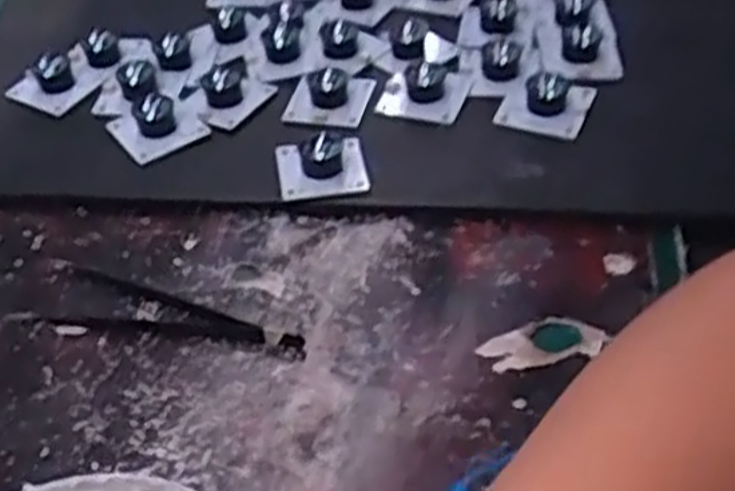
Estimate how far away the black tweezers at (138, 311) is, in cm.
43.2
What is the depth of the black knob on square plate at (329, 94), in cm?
52.0
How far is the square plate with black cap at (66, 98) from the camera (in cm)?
54.8
